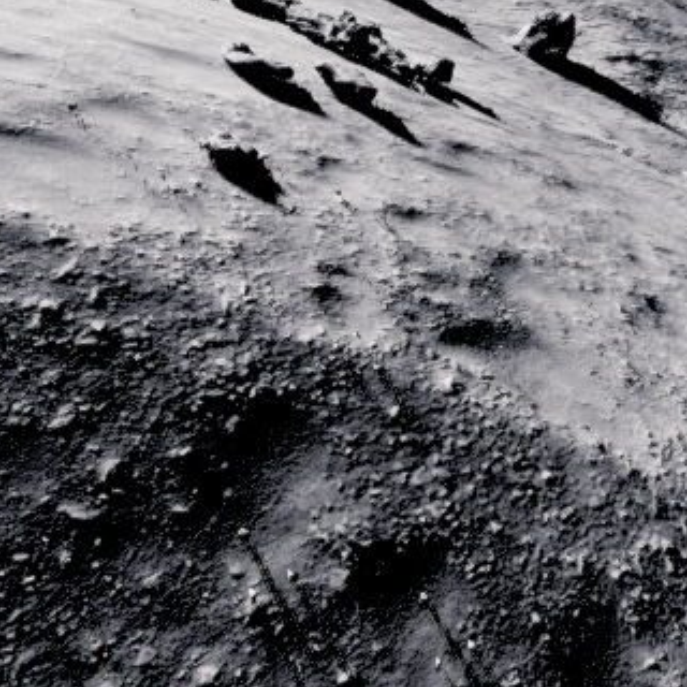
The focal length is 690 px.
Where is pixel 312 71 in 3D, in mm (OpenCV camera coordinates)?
(-522, -4502, 11021)

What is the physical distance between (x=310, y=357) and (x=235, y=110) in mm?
4291

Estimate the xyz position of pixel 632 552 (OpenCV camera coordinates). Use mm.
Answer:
(1758, 1259, 4345)

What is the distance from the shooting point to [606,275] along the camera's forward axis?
8166mm

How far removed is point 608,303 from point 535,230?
1.44 metres

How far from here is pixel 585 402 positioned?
5382 mm

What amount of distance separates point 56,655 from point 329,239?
371 cm

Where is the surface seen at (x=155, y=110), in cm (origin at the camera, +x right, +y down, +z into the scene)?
(-184, -229, 651)

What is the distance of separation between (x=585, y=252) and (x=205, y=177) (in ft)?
16.6

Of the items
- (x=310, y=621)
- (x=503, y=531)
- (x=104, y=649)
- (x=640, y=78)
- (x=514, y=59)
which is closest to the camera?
(x=104, y=649)

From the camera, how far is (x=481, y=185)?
910 centimetres

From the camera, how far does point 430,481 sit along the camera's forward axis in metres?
4.16

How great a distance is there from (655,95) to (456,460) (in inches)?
1377

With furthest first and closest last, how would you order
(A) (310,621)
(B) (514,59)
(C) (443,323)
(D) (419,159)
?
(B) (514,59)
(D) (419,159)
(C) (443,323)
(A) (310,621)

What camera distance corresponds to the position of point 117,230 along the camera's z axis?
442 centimetres

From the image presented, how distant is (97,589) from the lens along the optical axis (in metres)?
3.09

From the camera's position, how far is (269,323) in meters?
4.39

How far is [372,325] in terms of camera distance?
490 cm

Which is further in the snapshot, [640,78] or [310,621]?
[640,78]

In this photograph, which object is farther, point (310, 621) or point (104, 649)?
point (310, 621)

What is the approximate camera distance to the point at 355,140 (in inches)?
333

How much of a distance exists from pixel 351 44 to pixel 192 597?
1311 centimetres

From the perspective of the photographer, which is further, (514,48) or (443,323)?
(514,48)
